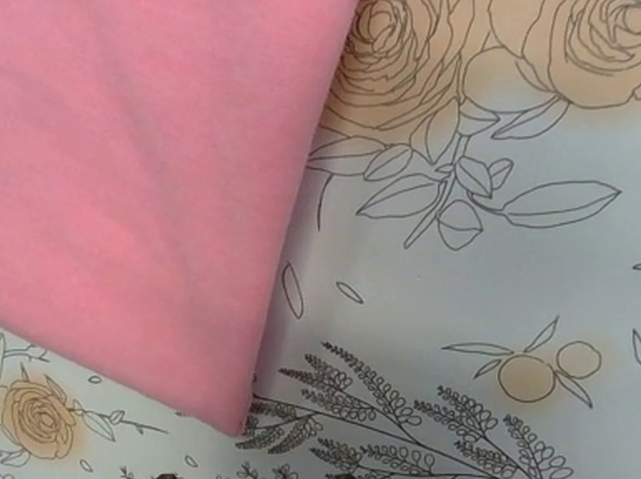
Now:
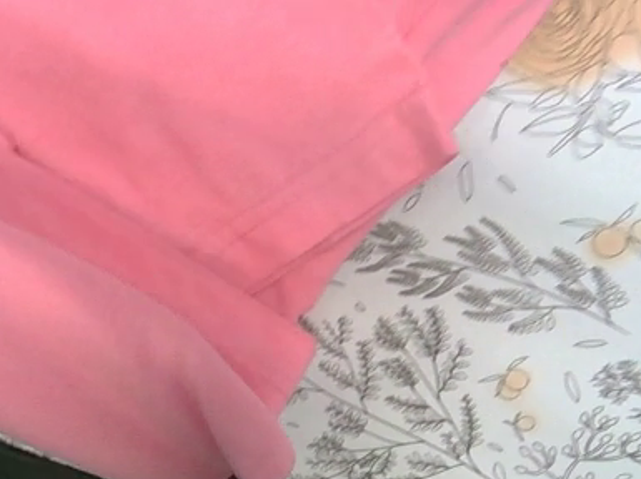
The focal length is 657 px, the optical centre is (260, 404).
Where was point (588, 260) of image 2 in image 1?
[496, 406]
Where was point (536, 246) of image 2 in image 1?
[412, 385]
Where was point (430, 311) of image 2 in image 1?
[280, 473]
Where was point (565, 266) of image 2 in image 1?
[460, 415]
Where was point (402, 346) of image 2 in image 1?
out of view
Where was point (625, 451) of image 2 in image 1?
out of view
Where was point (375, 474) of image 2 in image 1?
out of view
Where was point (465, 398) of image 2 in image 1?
out of view
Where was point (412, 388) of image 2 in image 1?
out of view
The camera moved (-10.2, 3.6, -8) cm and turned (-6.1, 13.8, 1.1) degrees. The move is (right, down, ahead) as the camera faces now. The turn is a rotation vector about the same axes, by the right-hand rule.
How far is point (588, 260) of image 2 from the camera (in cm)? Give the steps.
In image 1: (496, 406)
Lens distortion: small
Corrected for the turn = (496, 406) rotated by (6.1, -13.8, -1.1) degrees = (329, 334)
Disparity in x = 329 - 588 = -259 px
Pixels from centre = 329 - 260 = 69 px
Depth = (focal length × move right - pixels from centre × move ahead) / disparity = (657 × (-10.2) - 69 × (-8)) / (-259) = (-6701.4 - (-552)) / (-259) = -6149.4 / (-259) = 23.7 cm
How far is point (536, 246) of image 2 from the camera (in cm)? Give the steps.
In image 1: (412, 385)
Lens distortion: small
Corrected for the turn = (412, 385) rotated by (6.1, -13.8, -1.1) degrees = (251, 314)
Disparity in x = 251 - 536 = -285 px
Pixels from centre = 251 - 260 = -9 px
Depth = (focal length × move right - pixels from centre × move ahead) / disparity = (657 × (-10.2) - (-9) × (-8)) / (-285) = (-6701.4 - 72) / (-285) = -6773.4 / (-285) = 23.8 cm
